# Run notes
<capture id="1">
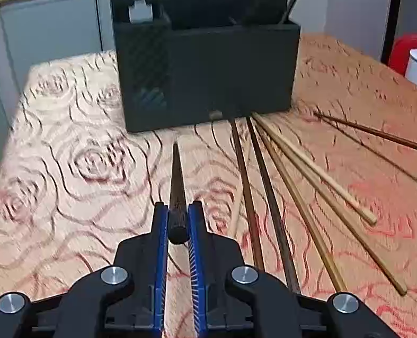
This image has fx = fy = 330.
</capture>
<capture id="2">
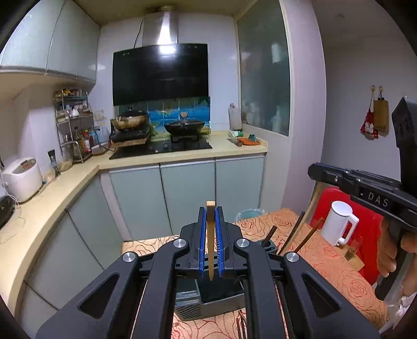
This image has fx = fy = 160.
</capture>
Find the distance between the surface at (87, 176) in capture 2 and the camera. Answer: About 29.2 inches
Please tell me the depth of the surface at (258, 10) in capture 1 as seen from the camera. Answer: About 14.0 inches
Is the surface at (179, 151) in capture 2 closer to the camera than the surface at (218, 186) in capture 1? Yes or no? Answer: No
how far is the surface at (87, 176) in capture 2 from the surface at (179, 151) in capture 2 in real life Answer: About 24.5 inches
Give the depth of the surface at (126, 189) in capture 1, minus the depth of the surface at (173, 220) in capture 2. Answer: -35.5 inches
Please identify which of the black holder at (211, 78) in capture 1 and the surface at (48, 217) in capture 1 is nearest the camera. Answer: The surface at (48, 217) in capture 1
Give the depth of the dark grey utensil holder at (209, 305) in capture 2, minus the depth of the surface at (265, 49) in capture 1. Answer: -5.3 inches
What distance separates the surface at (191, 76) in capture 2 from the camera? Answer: About 47.6 inches
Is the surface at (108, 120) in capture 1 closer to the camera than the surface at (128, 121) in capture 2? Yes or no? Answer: Yes
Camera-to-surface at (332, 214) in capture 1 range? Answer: About 10.9 inches
